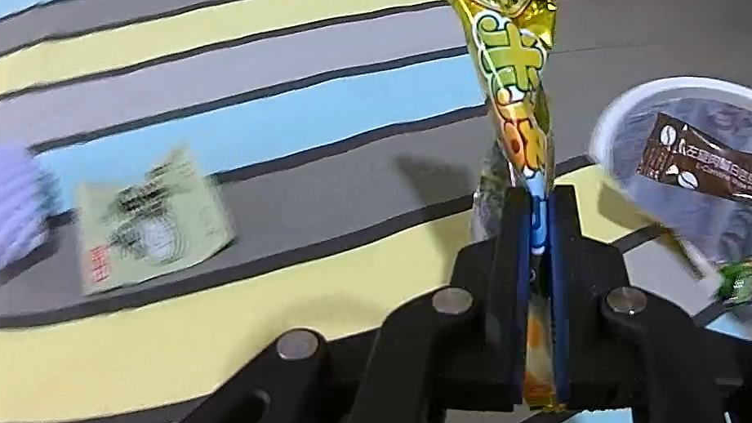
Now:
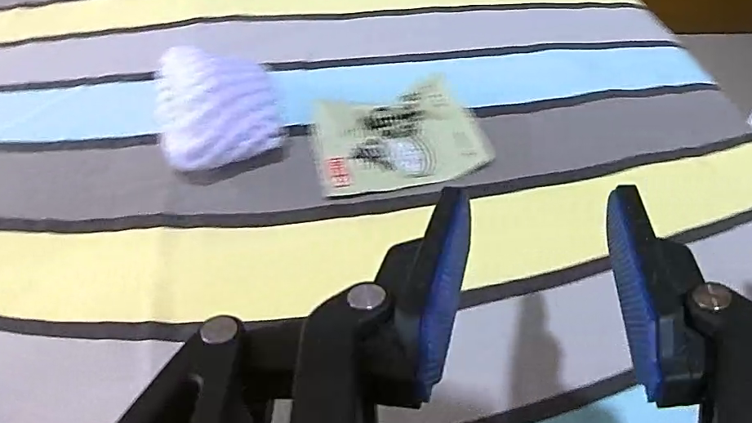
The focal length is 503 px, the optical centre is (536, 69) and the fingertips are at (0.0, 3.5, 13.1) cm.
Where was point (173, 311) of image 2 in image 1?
out of view
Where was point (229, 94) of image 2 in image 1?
out of view
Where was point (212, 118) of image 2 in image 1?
out of view
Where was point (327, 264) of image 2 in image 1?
[90, 366]
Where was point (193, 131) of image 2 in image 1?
out of view
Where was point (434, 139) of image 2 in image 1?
[183, 216]
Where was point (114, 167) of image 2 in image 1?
out of view
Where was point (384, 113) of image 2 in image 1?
[131, 194]
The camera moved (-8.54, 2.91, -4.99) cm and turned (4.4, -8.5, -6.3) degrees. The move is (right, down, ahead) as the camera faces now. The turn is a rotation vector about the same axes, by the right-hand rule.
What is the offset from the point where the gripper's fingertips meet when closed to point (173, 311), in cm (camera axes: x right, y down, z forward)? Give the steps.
Match in image 1: out of view, so can't triangulate
Estimated depth ≈ 13.5 cm
Right of the camera ≈ -13.6 cm
Down from the camera ≈ 9.0 cm
From the fingertips = (right, down, depth) - fingertips = (-13.6, 9.0, 13.5) - (0.0, 3.5, 13.1) = (-13.6, 5.5, 0.4) cm
Between the fingers? no
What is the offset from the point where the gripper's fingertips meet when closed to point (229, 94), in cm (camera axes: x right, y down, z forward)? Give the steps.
Match in image 1: out of view, so can't triangulate
Estimated depth ≈ 19.3 cm
Right of the camera ≈ -13.6 cm
Down from the camera ≈ 1.1 cm
From the fingertips = (right, down, depth) - fingertips = (-13.6, 1.1, 19.3) - (0.0, 3.5, 13.1) = (-13.6, -2.4, 6.2) cm
Between the fingers? no
